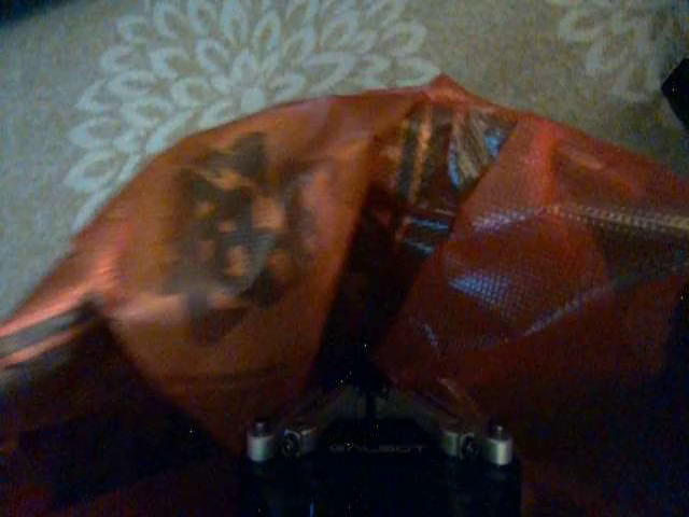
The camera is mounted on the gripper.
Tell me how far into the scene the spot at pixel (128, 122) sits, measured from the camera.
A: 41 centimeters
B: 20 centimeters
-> A: 41 centimeters
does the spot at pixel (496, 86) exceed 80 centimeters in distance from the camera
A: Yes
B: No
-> B: No
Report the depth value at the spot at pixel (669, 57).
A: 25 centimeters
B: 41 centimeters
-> B: 41 centimeters
